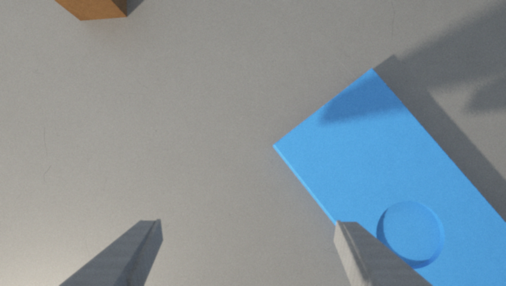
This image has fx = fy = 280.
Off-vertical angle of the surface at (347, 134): 90 degrees
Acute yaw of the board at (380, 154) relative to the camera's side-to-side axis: 52 degrees
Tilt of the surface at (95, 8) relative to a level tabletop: 90 degrees
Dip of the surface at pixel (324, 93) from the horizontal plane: 0 degrees
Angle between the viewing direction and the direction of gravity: 6 degrees
